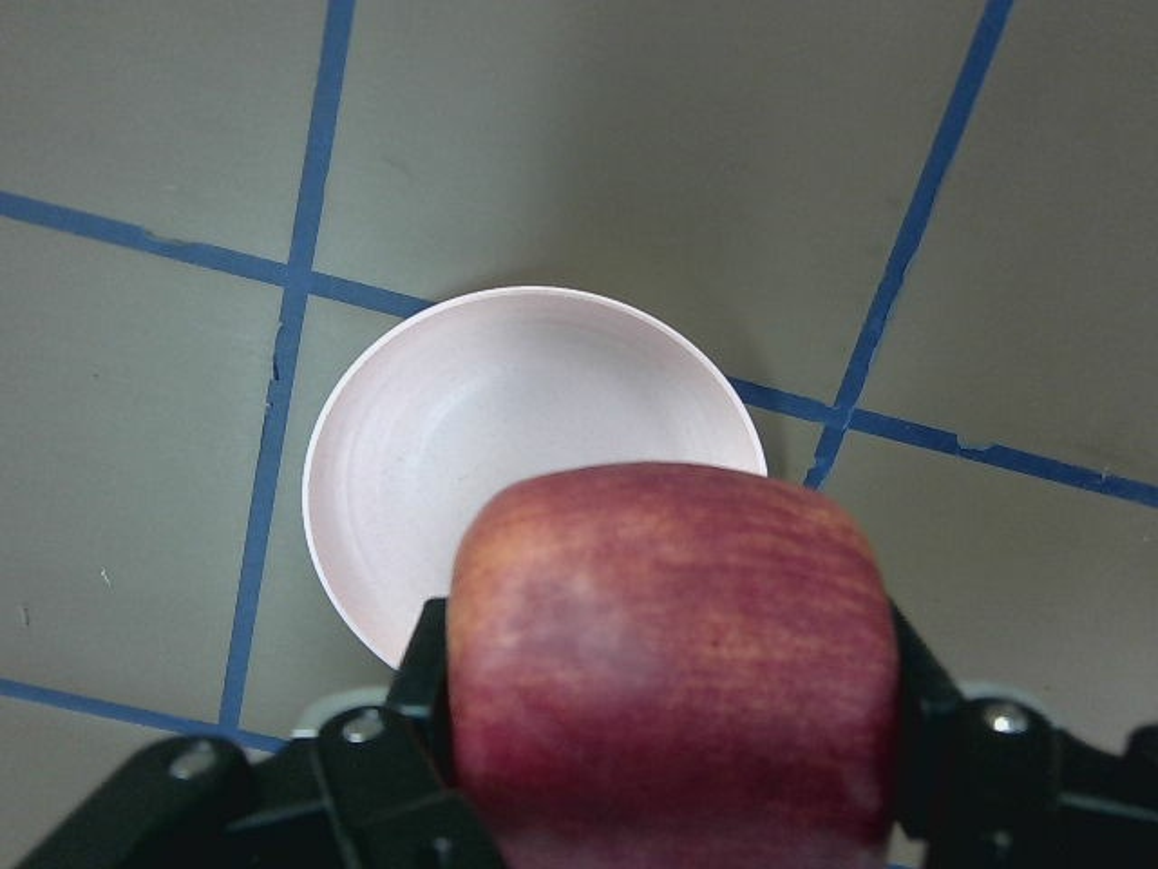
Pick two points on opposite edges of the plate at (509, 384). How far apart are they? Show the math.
Physical size ≈ 17.9 cm
Edges: (308, 541), (688, 342)
Apparent size = √((688 - 308)² + (541 - 342)²) = 429 px
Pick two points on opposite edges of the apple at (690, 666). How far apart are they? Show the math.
Physical size ≈ 6.5 cm
Edges: (449, 666), (896, 666)
Apparent size = 896 - 449 = 447 px
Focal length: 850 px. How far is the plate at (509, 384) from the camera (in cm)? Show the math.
Distance from the camera = focal length · physical size / apparent size = 850 · 17.9 / 429 = 35.5 cm
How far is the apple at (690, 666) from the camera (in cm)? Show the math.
Distance from the camera = focal length · physical size / apparent size = 850 · 6.5 / 447 = 12.4 cm
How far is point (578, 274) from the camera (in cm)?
35.2
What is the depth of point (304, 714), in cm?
42.0
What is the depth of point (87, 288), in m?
0.353
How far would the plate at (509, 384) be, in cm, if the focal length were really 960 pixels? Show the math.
Distance from the camera = focal length · physical size / apparent size = 960 · 17.9 / 429 = 40.1 cm
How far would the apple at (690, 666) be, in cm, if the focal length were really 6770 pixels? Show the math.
Distance from the camera = focal length · physical size / apparent size = 6770 · 6.5 / 447 = 98.4 cm
